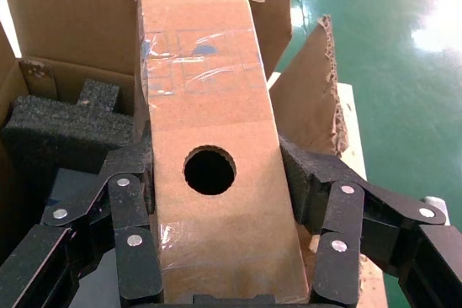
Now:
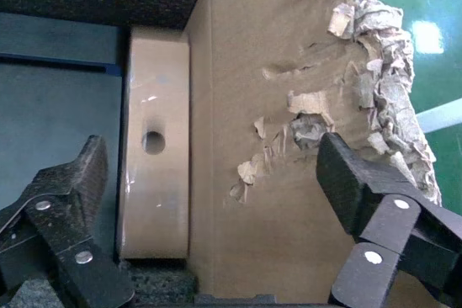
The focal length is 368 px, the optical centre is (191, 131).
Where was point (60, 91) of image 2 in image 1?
hidden
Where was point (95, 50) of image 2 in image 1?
hidden
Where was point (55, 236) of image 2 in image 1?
on the gripper
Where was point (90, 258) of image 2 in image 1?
on the gripper
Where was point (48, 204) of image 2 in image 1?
on the gripper
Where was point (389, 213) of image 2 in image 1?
on the gripper
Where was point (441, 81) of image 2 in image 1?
out of view
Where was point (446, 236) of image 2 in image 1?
on the gripper
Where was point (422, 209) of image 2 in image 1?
on the gripper
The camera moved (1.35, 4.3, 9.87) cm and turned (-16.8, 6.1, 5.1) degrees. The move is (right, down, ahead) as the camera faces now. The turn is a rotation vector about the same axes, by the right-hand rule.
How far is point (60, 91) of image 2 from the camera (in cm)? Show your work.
Same point in image 1: hidden, so can't triangulate
Depth ≈ 34.2 cm
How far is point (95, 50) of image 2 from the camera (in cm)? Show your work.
Same point in image 1: hidden, so can't triangulate
Depth ≈ 34.1 cm
